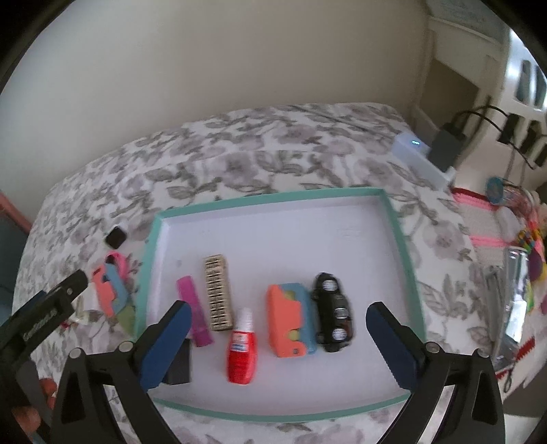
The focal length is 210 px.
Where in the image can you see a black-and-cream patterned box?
(217, 294)

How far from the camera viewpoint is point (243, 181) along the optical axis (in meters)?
0.286

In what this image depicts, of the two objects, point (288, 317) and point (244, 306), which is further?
point (244, 306)

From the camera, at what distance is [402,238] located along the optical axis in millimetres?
192

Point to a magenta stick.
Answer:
(195, 309)

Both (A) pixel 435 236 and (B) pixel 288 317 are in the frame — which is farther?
(A) pixel 435 236

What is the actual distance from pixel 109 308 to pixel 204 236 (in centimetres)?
16.1

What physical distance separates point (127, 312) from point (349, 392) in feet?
0.869

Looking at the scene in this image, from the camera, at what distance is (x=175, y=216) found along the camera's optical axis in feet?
0.816

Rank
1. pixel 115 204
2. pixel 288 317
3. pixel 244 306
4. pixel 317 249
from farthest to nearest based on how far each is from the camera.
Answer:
pixel 115 204
pixel 317 249
pixel 244 306
pixel 288 317

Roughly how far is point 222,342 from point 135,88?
0.570 m

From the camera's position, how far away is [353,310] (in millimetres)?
190

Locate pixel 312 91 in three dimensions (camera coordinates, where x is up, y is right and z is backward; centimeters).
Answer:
(33.9, 7.9, -38.5)

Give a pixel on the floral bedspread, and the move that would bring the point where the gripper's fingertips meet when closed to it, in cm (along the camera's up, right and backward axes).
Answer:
(260, 150), offset (17.2, -2.7, -16.6)

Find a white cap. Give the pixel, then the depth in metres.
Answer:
[244, 321], 0.181 metres

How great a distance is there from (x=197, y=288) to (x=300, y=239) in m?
0.128

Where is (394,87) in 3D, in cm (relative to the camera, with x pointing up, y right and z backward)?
(37.1, 28.3, -34.8)

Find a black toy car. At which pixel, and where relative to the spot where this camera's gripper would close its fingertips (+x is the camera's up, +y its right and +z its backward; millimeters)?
(333, 311), offset (-22, 45, -33)

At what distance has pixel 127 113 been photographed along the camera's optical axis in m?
0.371

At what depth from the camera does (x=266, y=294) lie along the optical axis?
207mm

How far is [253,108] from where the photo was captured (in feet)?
1.278

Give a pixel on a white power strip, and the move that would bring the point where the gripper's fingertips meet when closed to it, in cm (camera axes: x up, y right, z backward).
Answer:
(419, 155), offset (16.6, 21.5, -11.9)

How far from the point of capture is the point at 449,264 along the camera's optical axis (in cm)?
19.6
